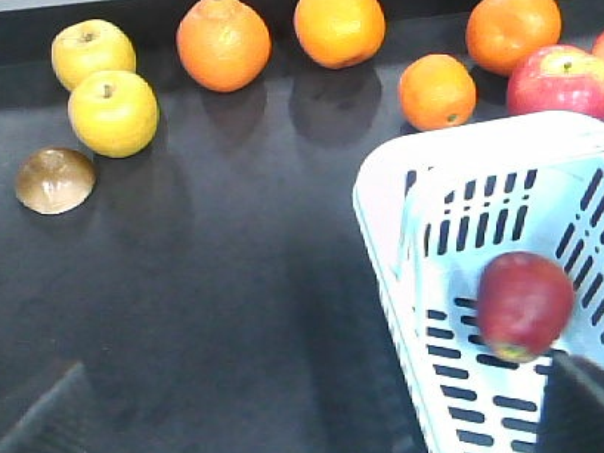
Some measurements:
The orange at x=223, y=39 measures 9 centimetres across.
